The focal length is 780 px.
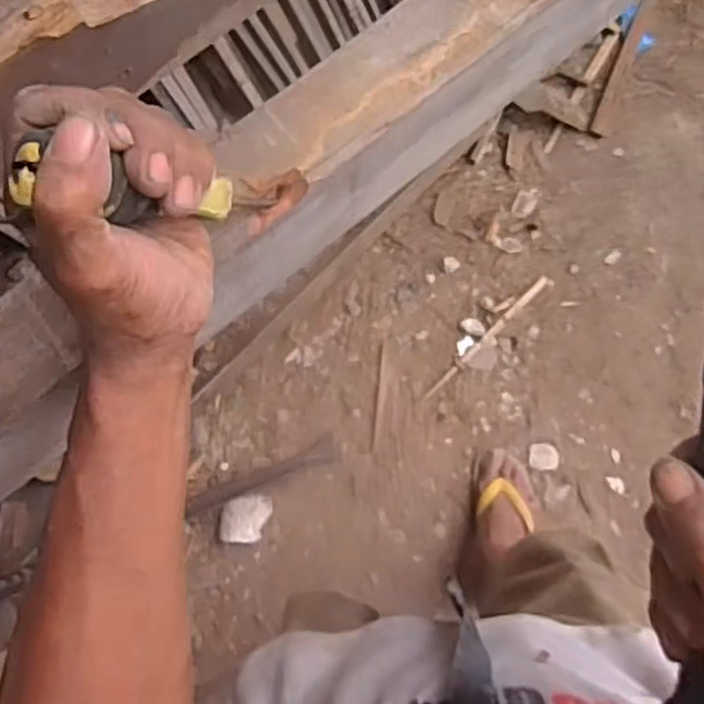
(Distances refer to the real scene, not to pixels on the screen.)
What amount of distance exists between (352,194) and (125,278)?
182 mm

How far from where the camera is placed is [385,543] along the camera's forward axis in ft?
4.299

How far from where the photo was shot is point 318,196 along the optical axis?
41.1cm

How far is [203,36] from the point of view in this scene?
20.28 inches

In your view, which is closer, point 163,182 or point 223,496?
point 163,182

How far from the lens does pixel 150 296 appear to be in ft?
1.023

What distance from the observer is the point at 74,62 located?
44.5cm

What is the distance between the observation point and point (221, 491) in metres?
1.315

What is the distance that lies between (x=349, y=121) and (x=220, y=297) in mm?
125

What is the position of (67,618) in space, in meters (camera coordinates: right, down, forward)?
(-0.122, 0.110, 0.348)

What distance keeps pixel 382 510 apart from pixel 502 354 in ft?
1.098

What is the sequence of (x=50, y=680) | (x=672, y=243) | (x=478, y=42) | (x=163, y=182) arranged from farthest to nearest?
(x=672, y=243) > (x=478, y=42) > (x=50, y=680) > (x=163, y=182)

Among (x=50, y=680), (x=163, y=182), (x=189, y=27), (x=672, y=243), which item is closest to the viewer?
(x=163, y=182)

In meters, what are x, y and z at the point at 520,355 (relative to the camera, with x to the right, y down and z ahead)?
(0.289, -0.003, 1.390)

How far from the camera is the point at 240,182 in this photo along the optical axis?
0.394 m

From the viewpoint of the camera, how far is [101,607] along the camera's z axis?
353mm

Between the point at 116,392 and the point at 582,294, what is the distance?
1201 mm

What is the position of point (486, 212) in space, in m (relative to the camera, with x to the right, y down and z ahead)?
(0.249, -0.265, 1.441)

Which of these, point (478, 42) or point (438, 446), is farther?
point (438, 446)

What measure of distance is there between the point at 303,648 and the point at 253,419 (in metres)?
0.767

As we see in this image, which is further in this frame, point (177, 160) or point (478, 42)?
point (478, 42)

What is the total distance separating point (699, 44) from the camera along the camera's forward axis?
147.9cm

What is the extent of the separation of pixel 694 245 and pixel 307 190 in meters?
1.236
